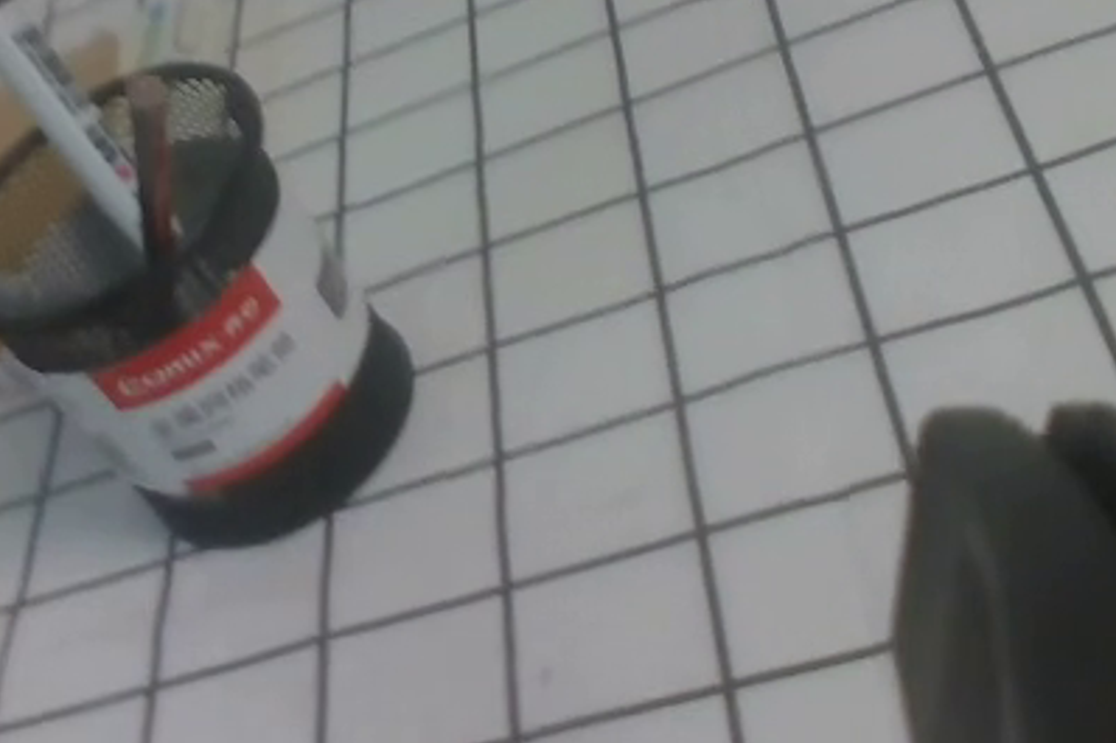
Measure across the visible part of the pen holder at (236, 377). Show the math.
Actual size ≈ 7.5 cm
Opposite edges: (54, 397), (321, 237)
Size in the image = √((321 − 54)² + (397 − 237)²) = 311 px
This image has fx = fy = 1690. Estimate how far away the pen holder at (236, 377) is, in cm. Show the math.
Distance = focal length × actual size / size in the image = 1690 × 7.5 / 311 = 40.8 cm
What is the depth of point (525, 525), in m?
0.405
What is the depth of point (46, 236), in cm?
44.7
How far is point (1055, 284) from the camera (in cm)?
38.4
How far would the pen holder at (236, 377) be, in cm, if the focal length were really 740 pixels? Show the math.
Distance = focal length × actual size / size in the image = 740 × 7.5 / 311 = 17.8 cm
